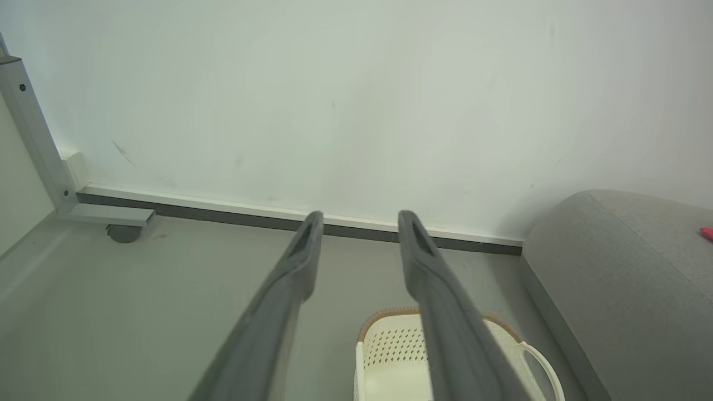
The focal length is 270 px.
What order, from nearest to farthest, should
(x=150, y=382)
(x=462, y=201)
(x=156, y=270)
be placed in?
(x=150, y=382), (x=156, y=270), (x=462, y=201)

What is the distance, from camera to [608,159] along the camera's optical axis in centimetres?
67.6

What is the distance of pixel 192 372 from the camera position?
1.408 ft

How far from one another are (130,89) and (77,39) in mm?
115

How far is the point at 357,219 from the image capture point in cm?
73.6

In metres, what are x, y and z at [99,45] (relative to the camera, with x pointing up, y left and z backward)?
(0.275, 0.471, -0.475)

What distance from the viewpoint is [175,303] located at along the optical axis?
51.4 centimetres

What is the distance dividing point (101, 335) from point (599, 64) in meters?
1.08

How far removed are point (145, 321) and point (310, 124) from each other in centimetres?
48.5

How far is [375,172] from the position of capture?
2.165 feet

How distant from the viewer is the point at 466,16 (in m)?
0.49

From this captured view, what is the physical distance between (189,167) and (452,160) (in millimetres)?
619

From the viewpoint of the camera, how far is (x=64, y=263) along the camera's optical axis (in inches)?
20.76

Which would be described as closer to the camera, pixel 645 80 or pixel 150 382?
pixel 150 382

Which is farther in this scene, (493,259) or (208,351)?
(493,259)

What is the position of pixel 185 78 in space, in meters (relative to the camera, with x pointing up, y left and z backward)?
(0.225, 0.330, -0.519)

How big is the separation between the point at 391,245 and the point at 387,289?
0.500 feet

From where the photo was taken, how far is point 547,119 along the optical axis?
0.61 m

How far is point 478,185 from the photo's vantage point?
69.9 cm

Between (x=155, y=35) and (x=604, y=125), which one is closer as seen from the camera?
(x=155, y=35)

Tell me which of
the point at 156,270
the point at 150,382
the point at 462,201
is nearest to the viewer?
the point at 150,382

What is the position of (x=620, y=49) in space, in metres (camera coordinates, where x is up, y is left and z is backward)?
(0.301, -0.551, -0.529)

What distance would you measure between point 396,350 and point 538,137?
56.8 cm
